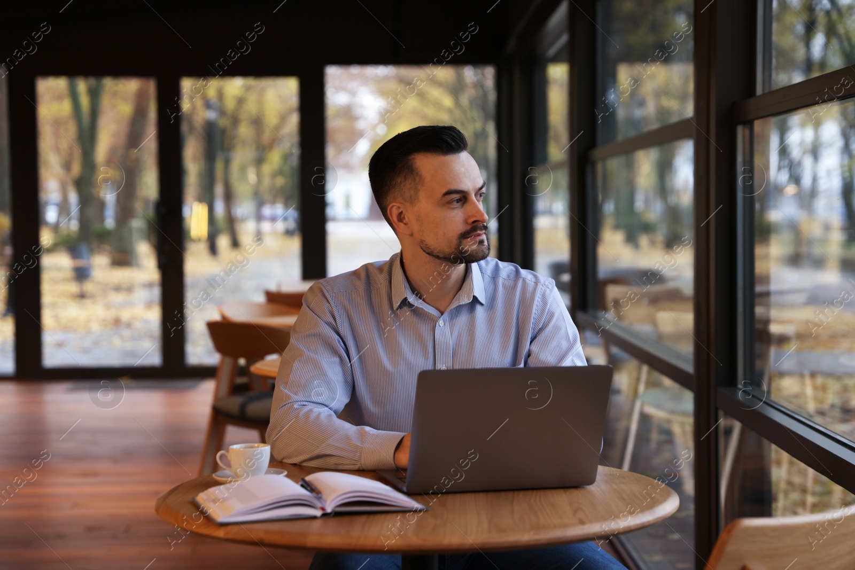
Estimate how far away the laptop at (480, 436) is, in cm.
128.3
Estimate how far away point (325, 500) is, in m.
1.242
